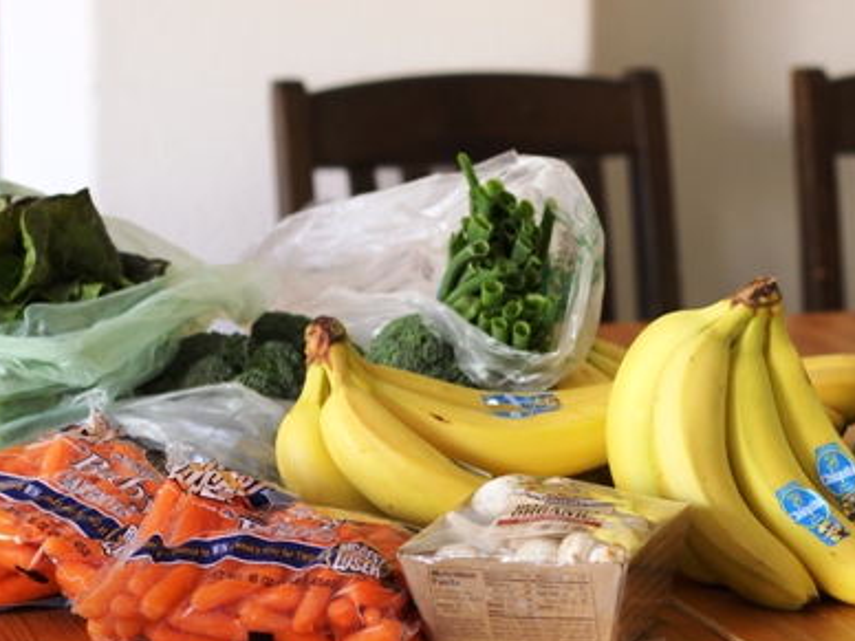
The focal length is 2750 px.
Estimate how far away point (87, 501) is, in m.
1.64
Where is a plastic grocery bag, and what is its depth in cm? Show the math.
Position in the image: (415, 254)
Endpoints: (247, 254), (600, 276)
Size in the image = √((600 - 247)² + (276 - 254)²) = 354 px
Physical size ≈ 26.1 cm
Depth = focal length × physical size / size in the image = 2750 × 26.1 / 354 = 202.8 cm
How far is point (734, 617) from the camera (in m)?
1.64
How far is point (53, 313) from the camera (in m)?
1.79
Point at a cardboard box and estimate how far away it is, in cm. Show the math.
Position in the image: (545, 584)
Endpoints: (415, 602), (677, 560)
Size in the image = √((677 - 415)² + (602 - 560)²) = 265 px
Physical size ≈ 14.9 cm
Depth = focal length × physical size / size in the image = 2750 × 14.9 / 265 = 154.6 cm
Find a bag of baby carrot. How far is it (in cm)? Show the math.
Position in the image: (254, 578)
Endpoints: (109, 569), (408, 595)
Size in the image = √((408 - 109)² + (595 - 569)²) = 300 px
Physical size ≈ 17.0 cm
Depth = focal length × physical size / size in the image = 2750 × 17.0 / 300 = 155.8 cm
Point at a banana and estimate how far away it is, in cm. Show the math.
Position in the image: (712, 472)
Endpoints: (662, 318), (754, 602)
Size in the image = √((754 - 662)² + (602 - 318)²) = 299 px
Physical size ≈ 18.0 cm
Depth = focal length × physical size / size in the image = 2750 × 18.0 / 299 = 165.6 cm
